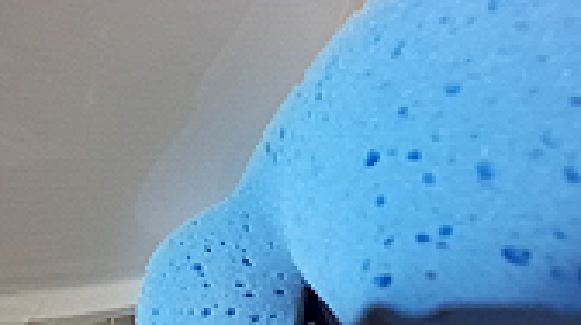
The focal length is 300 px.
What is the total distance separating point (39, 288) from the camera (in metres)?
0.155

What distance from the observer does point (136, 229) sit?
0.168 m
